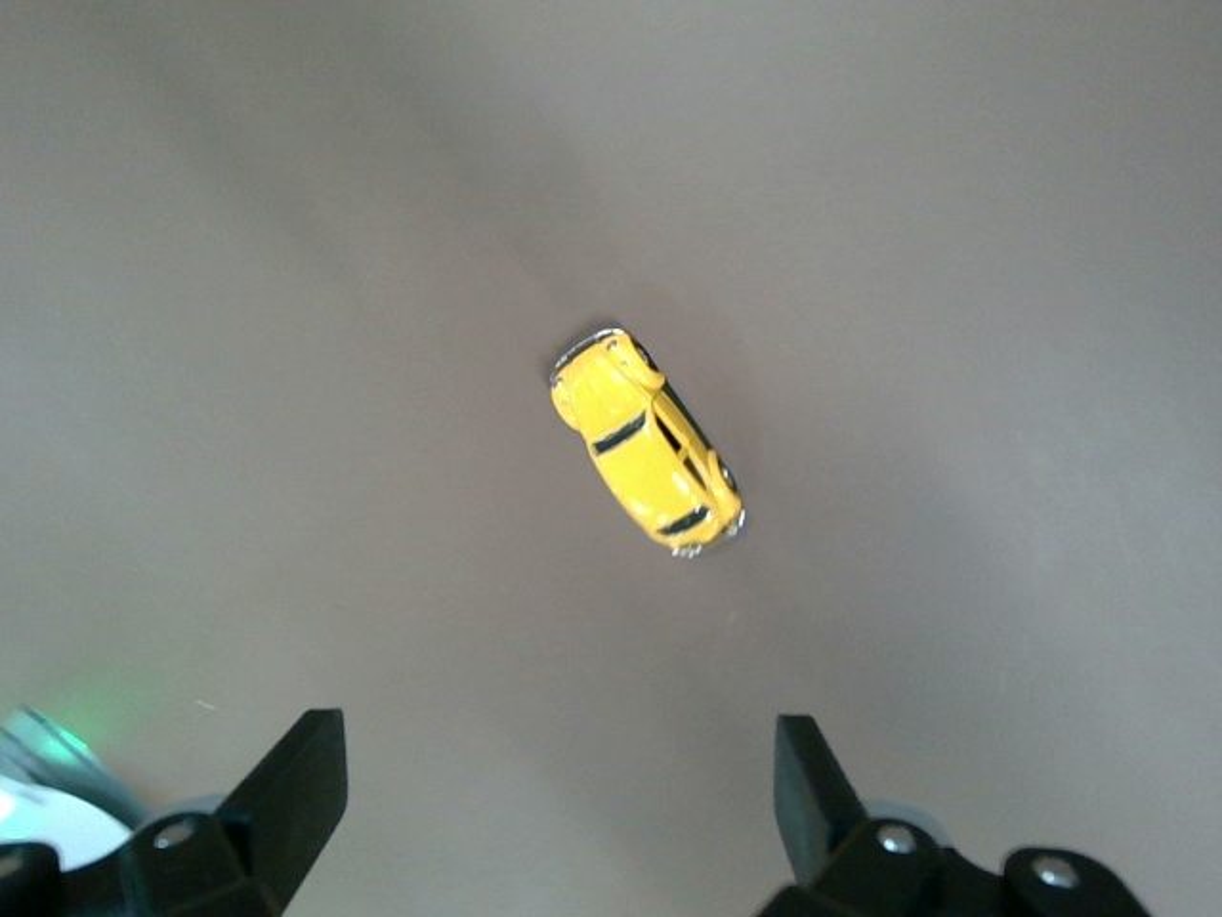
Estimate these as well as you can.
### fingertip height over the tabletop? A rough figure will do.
The tips are 20 centimetres up.

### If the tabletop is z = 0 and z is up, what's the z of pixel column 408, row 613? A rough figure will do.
Its height is 0 centimetres.

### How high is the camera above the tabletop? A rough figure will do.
The camera is at 33 centimetres.

